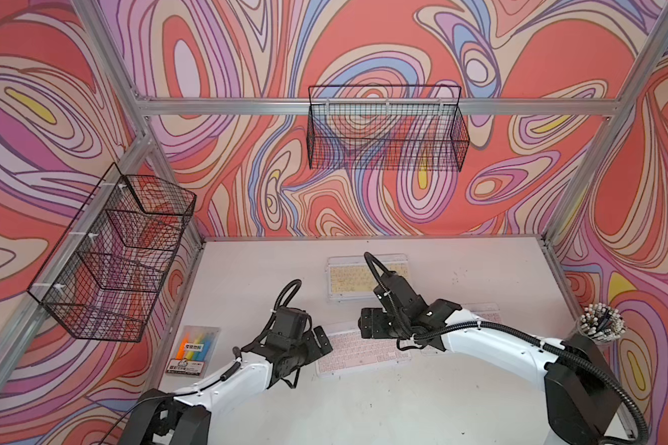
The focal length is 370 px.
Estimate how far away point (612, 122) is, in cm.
92.4
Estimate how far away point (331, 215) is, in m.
1.20
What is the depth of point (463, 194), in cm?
114.5
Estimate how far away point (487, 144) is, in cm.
101.5
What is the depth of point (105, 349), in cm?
82.4
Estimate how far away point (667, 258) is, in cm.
79.0
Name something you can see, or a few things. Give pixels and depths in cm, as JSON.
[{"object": "metal cup with pencils", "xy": [604, 321], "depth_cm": 84.6}]
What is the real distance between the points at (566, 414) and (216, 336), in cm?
83.5
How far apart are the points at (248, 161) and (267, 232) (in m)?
0.27
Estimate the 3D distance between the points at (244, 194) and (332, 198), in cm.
26.9
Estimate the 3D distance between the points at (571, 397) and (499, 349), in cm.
10.9
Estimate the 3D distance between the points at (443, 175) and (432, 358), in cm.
53.3
